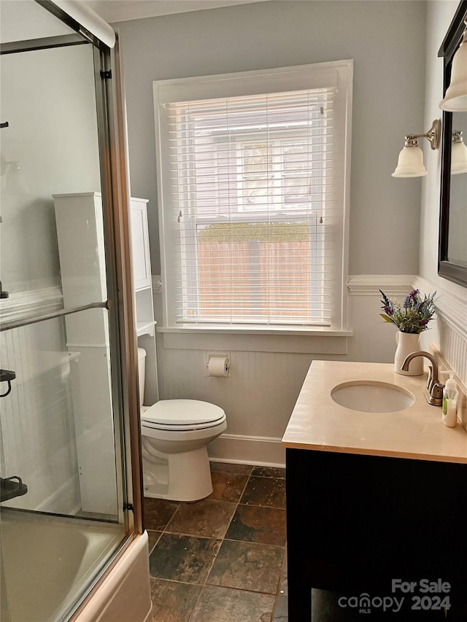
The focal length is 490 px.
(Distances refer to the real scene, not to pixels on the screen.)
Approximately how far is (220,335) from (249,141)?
1109mm

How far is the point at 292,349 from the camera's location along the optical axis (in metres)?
2.77

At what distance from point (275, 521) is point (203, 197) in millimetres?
1772

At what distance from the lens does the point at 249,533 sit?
2.25 metres

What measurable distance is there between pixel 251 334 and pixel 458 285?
52.7 inches

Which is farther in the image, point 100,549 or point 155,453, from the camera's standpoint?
point 155,453

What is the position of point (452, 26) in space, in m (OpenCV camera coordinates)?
(0.76, -0.98, 1.68)

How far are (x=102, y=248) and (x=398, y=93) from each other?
70.3 inches

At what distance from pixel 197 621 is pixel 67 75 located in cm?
188

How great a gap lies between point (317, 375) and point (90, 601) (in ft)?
3.73

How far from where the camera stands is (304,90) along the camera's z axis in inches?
101

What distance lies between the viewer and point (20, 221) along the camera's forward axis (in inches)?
54.2

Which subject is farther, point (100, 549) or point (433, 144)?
point (433, 144)

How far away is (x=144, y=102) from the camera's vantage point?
2.81 metres

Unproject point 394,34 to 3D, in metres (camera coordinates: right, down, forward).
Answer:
(0.80, -1.38, 2.43)

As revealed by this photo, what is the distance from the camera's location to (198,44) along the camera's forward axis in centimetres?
270

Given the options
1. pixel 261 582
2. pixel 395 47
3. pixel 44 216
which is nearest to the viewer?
pixel 44 216

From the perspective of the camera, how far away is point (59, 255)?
1518mm

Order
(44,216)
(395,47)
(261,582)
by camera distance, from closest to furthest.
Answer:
(44,216)
(261,582)
(395,47)

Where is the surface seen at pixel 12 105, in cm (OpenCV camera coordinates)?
(-59, -55, 130)

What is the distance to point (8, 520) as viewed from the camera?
140cm

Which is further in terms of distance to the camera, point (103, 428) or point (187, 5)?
point (187, 5)

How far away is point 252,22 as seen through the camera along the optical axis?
260 cm
